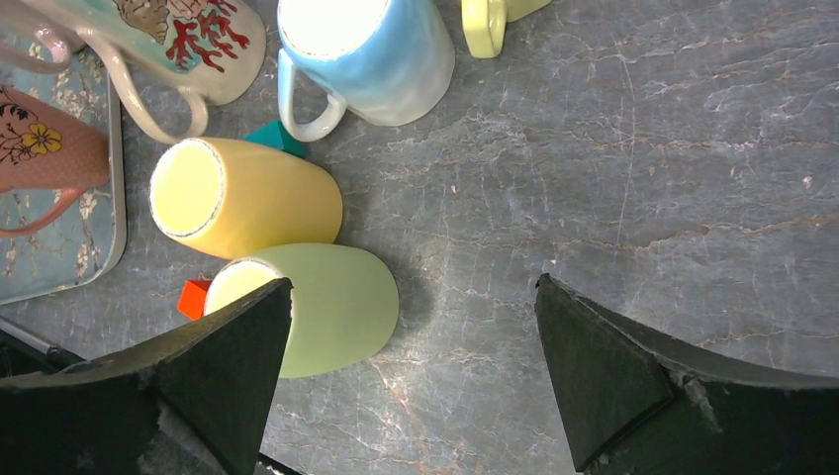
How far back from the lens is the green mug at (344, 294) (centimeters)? 23.7
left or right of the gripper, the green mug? left
